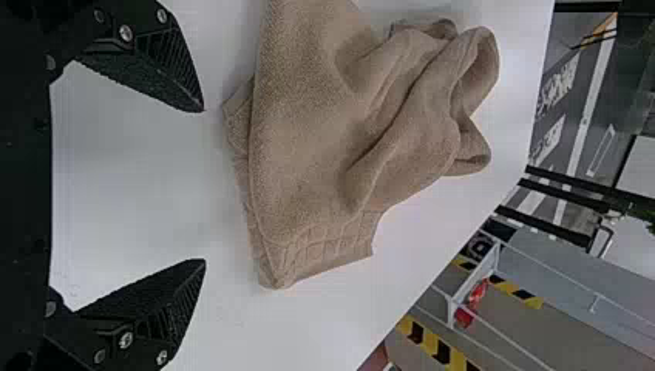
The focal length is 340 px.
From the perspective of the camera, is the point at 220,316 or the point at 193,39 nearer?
the point at 193,39

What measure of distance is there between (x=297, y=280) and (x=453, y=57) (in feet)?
1.04

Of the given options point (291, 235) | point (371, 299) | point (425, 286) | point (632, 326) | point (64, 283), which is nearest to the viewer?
point (64, 283)

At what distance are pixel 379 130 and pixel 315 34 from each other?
12.7 cm

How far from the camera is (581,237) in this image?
186.5cm

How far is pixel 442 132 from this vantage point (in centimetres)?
39.9

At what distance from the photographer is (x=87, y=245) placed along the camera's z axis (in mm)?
228

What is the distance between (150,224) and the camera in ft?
0.83

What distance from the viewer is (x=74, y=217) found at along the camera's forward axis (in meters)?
0.22

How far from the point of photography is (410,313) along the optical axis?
2.21 m

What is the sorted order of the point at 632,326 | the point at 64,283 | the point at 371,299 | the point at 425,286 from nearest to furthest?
the point at 64,283, the point at 371,299, the point at 425,286, the point at 632,326

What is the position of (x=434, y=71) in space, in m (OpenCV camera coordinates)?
(0.121, -0.132, 0.394)

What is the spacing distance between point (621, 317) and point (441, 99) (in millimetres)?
2308

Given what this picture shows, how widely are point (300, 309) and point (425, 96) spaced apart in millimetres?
294

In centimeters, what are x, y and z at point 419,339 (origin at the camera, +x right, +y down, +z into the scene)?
(54.8, 98.0, 210.6)

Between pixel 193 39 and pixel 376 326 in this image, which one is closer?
pixel 193 39

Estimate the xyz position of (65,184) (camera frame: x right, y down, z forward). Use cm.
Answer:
(-16.8, 0.0, 21.0)

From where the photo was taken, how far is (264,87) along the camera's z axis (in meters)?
0.27

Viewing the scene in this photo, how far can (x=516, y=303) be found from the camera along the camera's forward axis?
83.59 inches

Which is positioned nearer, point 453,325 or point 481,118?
point 481,118

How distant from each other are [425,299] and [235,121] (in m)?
2.25

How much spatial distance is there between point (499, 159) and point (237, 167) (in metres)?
0.58

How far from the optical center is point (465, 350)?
1.96m
